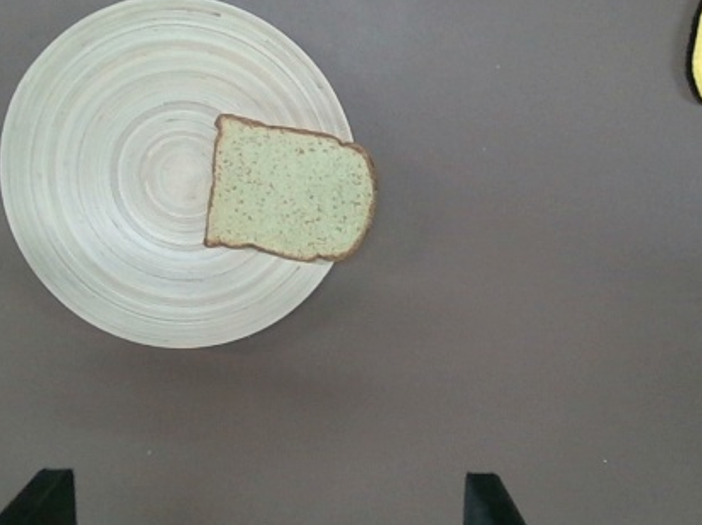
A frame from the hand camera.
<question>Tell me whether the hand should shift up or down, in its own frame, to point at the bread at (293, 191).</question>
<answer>Up.</answer>
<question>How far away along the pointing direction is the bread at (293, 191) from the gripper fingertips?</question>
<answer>39.9 centimetres.</answer>
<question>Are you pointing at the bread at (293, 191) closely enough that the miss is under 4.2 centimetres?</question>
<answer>Nope.</answer>
